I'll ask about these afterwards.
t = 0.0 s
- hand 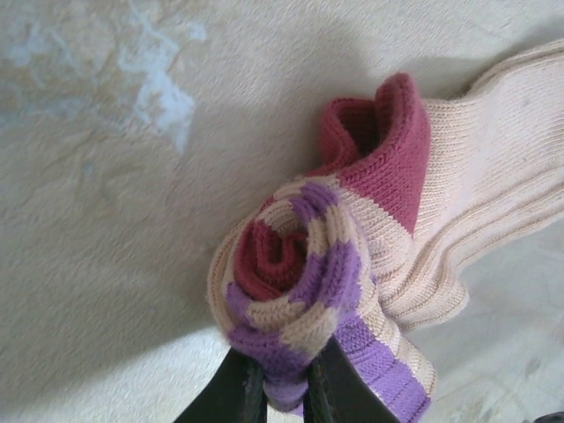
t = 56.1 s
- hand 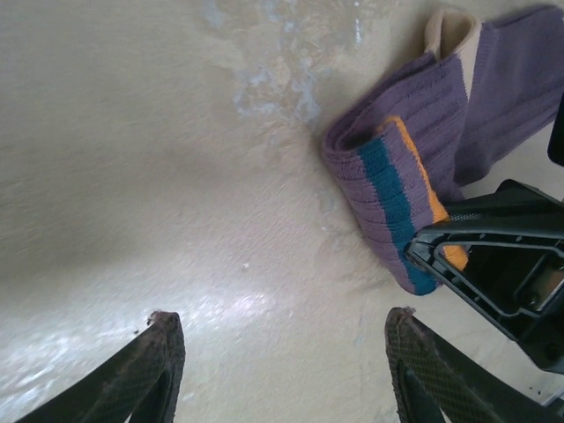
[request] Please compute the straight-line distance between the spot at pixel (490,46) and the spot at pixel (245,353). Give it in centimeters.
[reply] The spot at pixel (245,353) lies at a distance from the spot at pixel (490,46) of about 21.8 cm.
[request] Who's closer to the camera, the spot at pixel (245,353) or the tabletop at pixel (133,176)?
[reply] Between the spot at pixel (245,353) and the tabletop at pixel (133,176), the lens is nearest to the tabletop at pixel (133,176).
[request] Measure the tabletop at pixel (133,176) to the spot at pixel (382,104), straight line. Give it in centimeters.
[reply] The Euclidean distance from the tabletop at pixel (133,176) to the spot at pixel (382,104) measures 10.8 cm.
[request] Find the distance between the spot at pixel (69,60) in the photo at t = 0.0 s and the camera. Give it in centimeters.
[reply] The depth at the spot at pixel (69,60) in the photo at t = 0.0 s is 6.9 cm.
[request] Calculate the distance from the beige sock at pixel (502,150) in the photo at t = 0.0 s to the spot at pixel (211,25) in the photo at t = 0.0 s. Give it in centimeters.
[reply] As the crow flies, the beige sock at pixel (502,150) in the photo at t = 0.0 s to the spot at pixel (211,25) in the photo at t = 0.0 s is 12.2 cm.
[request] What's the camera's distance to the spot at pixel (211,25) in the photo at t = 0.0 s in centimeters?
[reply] Relative to the camera, the spot at pixel (211,25) in the photo at t = 0.0 s sits at a depth of 8.1 cm.
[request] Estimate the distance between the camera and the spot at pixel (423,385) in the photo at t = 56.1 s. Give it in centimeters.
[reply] The camera sees the spot at pixel (423,385) in the photo at t = 56.1 s at a depth of 7.4 cm.
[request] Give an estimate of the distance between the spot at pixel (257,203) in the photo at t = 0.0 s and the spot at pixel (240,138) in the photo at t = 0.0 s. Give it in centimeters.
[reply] The spot at pixel (257,203) in the photo at t = 0.0 s and the spot at pixel (240,138) in the photo at t = 0.0 s are 1.9 cm apart.
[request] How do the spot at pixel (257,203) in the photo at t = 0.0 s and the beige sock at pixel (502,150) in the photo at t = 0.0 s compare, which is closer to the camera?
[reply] Out of the spot at pixel (257,203) in the photo at t = 0.0 s and the beige sock at pixel (502,150) in the photo at t = 0.0 s, closest to the camera is the spot at pixel (257,203) in the photo at t = 0.0 s.
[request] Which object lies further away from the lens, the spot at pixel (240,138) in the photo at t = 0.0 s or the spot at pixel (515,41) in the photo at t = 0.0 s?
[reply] Comparing how far the spot at pixel (240,138) in the photo at t = 0.0 s and the spot at pixel (515,41) in the photo at t = 0.0 s are from the camera, the farther is the spot at pixel (515,41) in the photo at t = 0.0 s.
